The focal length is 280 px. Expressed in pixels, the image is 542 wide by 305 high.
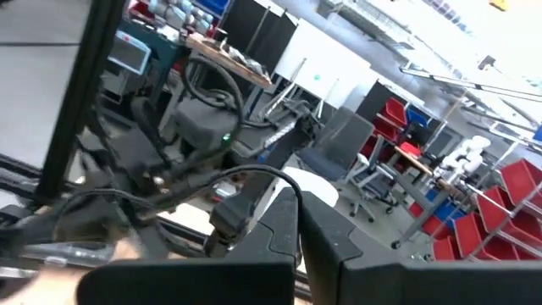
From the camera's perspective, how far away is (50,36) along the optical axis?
3183 mm

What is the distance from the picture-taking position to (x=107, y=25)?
0.428 metres

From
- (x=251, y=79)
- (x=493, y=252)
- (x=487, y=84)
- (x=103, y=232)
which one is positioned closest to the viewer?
(x=103, y=232)

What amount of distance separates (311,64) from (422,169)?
7.962ft

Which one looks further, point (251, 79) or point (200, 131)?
point (251, 79)

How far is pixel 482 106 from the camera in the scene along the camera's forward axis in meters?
4.554

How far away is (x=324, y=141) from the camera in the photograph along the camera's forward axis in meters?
3.106

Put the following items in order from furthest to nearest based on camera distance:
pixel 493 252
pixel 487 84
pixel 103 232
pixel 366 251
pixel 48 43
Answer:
1. pixel 487 84
2. pixel 48 43
3. pixel 493 252
4. pixel 103 232
5. pixel 366 251

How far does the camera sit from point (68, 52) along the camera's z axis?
3.139 metres

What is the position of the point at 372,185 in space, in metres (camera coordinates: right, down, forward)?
(1.278, 0.410, 3.506)

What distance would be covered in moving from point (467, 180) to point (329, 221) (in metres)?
3.552

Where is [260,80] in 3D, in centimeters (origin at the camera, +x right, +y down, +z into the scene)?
(-9.5, -58.8, 218.6)

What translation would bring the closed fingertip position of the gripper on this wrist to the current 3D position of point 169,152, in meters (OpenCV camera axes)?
(-0.116, -0.020, 0.173)

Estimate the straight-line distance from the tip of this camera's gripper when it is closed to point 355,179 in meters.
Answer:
3.547

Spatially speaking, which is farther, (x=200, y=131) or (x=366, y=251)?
(x=200, y=131)

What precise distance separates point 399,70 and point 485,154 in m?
2.495

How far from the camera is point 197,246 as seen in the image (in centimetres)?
64.5

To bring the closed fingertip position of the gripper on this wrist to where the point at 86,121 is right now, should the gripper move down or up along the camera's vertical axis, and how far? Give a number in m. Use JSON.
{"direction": "up", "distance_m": 0.076}

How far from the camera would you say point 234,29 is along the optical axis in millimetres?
3768

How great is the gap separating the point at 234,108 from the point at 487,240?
2983 mm

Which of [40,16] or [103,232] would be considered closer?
[103,232]

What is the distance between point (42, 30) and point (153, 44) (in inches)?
89.80

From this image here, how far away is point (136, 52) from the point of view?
2003 mm

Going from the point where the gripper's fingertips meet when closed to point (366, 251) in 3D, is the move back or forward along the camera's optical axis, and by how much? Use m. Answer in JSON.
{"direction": "back", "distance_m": 0.048}

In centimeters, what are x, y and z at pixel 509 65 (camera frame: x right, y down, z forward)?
(333.6, -124.2, 382.4)

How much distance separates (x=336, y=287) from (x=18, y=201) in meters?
0.679

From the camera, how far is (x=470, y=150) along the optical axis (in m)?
2.884
